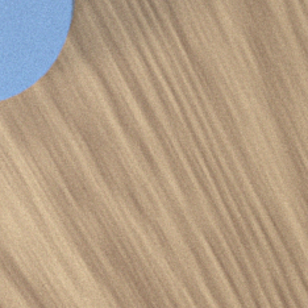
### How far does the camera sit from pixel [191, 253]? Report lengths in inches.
10.1 in.

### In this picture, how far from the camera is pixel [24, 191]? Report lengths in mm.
243 mm.

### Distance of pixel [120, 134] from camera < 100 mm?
No.

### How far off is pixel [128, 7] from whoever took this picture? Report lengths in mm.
227 mm.

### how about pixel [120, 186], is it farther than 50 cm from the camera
No.

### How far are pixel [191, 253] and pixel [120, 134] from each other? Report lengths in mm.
53 mm.

